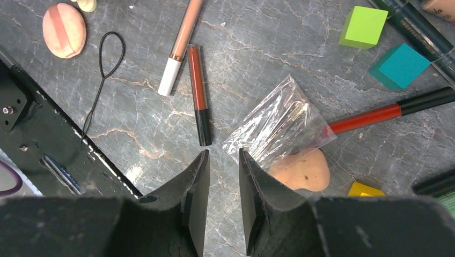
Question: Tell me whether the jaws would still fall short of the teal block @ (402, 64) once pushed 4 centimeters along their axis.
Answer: Yes

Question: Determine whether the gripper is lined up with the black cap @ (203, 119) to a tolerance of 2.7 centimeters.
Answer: No

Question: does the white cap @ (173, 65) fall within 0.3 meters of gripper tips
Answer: Yes

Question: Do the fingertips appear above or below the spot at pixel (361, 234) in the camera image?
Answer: Above

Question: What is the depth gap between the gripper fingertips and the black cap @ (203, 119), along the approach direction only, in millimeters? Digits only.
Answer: 77

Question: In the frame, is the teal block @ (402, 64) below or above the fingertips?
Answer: Above

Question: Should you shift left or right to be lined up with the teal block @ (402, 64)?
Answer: right

